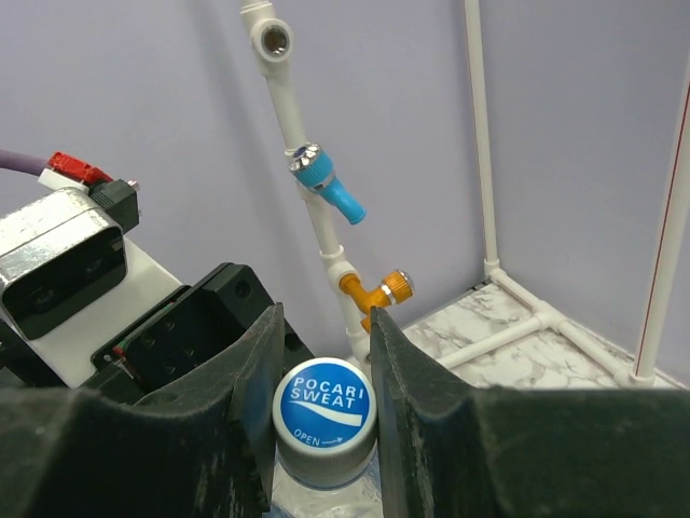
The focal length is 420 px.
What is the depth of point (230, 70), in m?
0.59
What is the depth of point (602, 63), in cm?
54.2
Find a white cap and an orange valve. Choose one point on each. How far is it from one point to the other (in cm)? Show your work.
White cap: pixel (325, 399), depth ≈ 11.8 cm
Orange valve: pixel (396, 288), depth ≈ 51.1 cm
Gap in the image plane ≈ 6.4 cm
Depth gap = 51.1 - 11.8 = 39.3 cm
Total distance = √(gap in the image plane² + depth gap²) = √(6.4² + 39.3²) = 39.8 cm
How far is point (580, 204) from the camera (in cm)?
67.4
